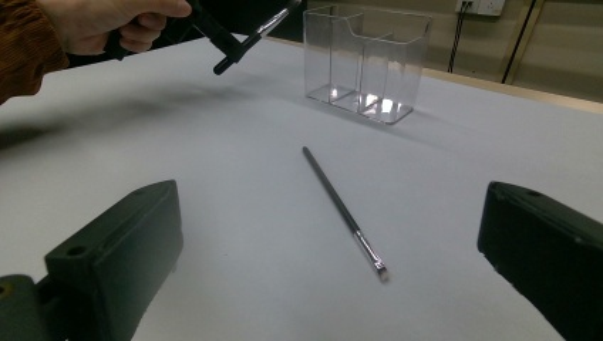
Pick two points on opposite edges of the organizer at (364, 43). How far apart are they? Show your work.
Real size ≈ 13.0 cm
Opposite edges: (304, 55), (420, 71)
Apparent size = sqrt((420 - 304)^2 + (71 - 55)^2) = 117 px
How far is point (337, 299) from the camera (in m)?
0.171
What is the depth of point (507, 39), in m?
1.247
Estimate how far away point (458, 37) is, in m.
1.338
